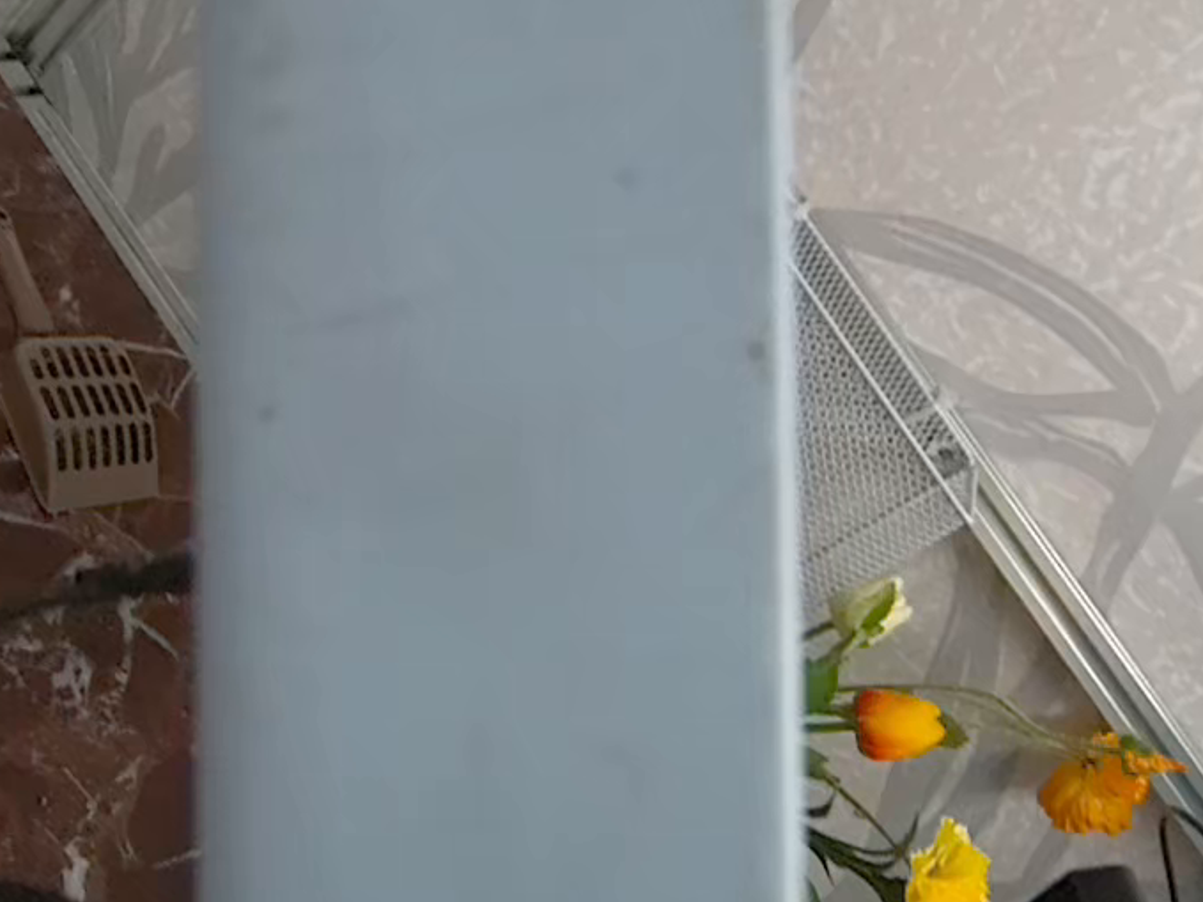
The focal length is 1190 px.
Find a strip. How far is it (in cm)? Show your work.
Location: (489, 348)
Opposite edges: (201, 308), (791, 307)
Size in the image = √((791 − 201)² + (308 − 307)²) = 590 px
Physical size ≈ 2.9 cm
Distance = focal length × physical size ÷ size in the image = 1190 × 2.9 ÷ 590 = 5.8 cm
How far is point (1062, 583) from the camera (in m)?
0.719
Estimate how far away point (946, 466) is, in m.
0.700
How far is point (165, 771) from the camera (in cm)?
62.5
